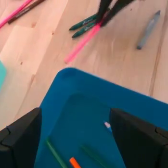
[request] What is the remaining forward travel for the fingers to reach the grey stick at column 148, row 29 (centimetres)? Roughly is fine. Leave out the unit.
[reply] 19
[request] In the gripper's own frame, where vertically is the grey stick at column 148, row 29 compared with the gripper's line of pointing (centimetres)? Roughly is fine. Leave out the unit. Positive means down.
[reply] -6
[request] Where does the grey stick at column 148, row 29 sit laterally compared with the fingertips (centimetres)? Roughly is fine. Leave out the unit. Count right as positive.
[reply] +14
